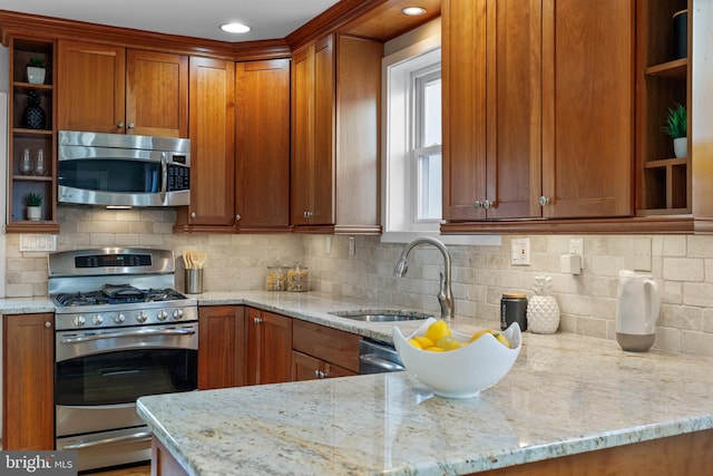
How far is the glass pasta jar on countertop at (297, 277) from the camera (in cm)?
447.3
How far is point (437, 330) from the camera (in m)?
1.62
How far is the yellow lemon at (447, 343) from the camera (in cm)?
155.5
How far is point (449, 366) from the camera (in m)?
1.52
